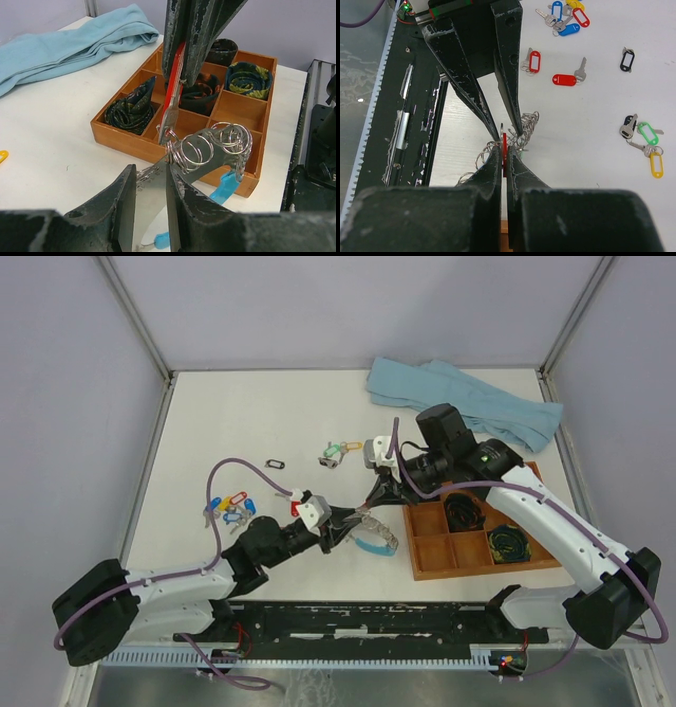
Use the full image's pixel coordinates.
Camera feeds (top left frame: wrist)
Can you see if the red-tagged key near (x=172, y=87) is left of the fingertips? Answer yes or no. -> no
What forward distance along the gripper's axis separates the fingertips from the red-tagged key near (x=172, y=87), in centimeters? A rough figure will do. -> approximately 1 centimeter
